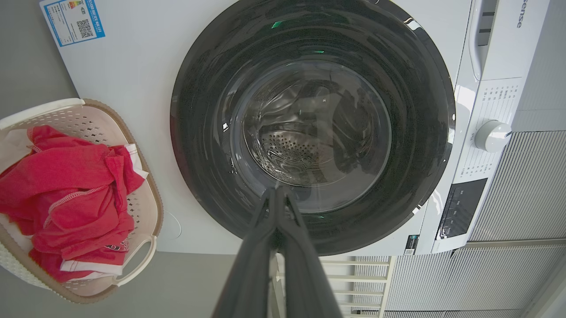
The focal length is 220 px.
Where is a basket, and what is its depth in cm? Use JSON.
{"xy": [83, 118], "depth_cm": 32.3}
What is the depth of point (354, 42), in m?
0.29
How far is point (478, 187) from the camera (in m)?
0.39
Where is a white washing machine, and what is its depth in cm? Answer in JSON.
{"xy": [342, 100], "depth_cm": 36.2}
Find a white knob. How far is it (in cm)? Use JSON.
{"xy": [494, 133], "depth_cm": 33.0}
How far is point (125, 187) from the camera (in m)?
0.35
